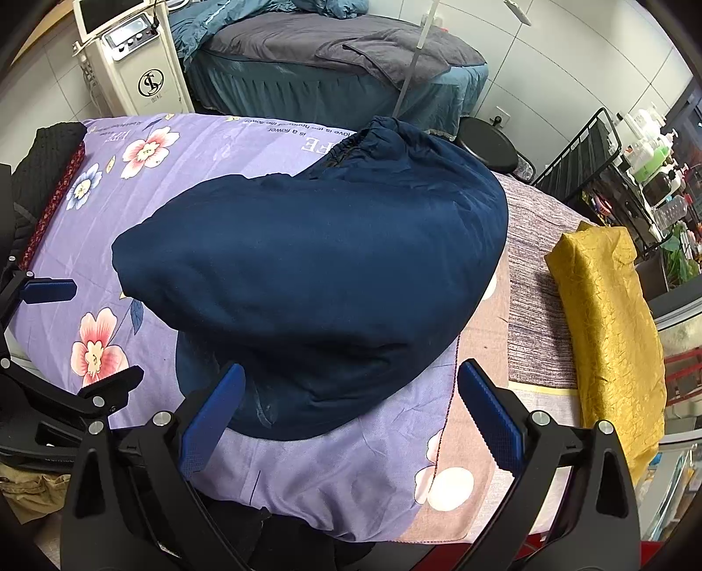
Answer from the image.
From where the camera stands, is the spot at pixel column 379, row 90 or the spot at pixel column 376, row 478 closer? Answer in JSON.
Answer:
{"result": "spot at pixel column 376, row 478"}
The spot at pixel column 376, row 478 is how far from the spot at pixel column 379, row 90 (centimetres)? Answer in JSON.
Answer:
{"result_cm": 98.3}
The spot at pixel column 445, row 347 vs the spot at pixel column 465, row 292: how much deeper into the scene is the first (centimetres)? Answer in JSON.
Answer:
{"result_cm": 3.8}
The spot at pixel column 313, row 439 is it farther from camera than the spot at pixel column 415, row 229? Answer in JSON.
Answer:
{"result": true}
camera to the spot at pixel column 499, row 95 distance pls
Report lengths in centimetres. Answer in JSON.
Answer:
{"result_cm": 99.9}
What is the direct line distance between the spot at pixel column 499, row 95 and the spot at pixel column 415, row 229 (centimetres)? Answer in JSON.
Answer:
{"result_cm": 141.1}
